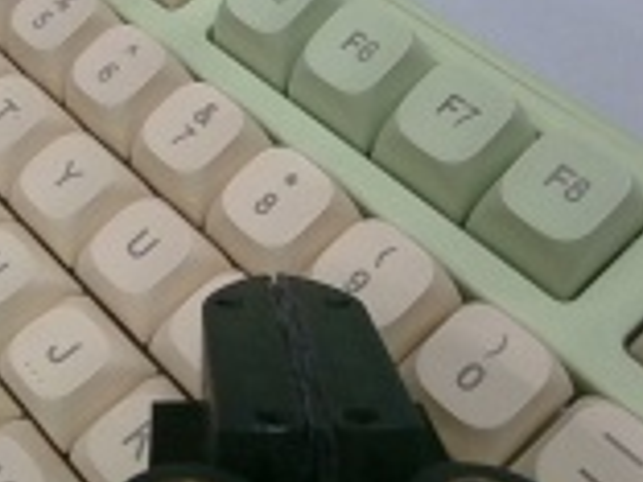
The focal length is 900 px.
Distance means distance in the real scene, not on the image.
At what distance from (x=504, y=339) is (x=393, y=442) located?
46mm

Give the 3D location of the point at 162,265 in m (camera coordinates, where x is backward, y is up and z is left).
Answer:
(-0.129, -0.004, 0.023)

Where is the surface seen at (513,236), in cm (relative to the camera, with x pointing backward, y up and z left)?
(-12.8, 0.0, -2.6)

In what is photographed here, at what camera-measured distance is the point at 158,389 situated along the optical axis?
0.399 feet

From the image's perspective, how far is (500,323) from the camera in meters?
0.118

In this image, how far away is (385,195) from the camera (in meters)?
0.137

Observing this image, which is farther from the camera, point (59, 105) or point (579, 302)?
point (59, 105)

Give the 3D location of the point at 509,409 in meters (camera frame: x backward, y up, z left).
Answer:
(-0.113, -0.021, -0.022)

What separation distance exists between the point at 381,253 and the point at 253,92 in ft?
0.133

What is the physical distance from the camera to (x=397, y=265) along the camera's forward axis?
124 mm

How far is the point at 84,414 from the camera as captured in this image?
0.119 metres

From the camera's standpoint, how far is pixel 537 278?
0.423 feet

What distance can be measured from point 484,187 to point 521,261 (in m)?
0.012

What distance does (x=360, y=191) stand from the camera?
0.137 meters

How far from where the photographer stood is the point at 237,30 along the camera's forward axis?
151 mm

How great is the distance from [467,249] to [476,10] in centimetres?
8.5

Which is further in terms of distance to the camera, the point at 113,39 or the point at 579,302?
the point at 113,39

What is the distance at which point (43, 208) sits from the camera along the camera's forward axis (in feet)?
0.448

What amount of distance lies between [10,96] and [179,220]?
41 millimetres

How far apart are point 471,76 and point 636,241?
3.3 cm
